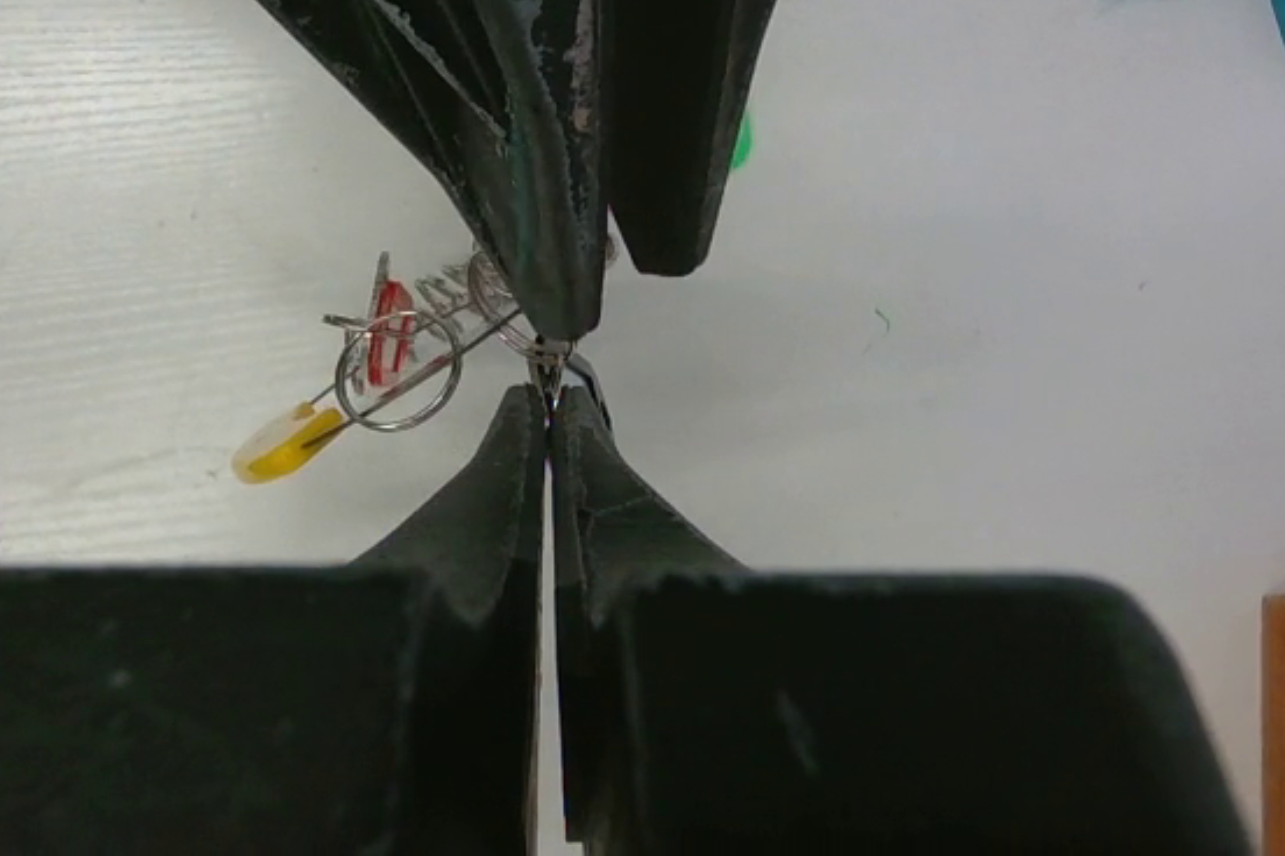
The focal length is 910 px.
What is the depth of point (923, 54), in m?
0.342
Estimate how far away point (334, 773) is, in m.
0.030
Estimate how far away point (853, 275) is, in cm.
33.5
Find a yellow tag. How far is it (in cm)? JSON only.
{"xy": [296, 436], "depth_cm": 29.1}
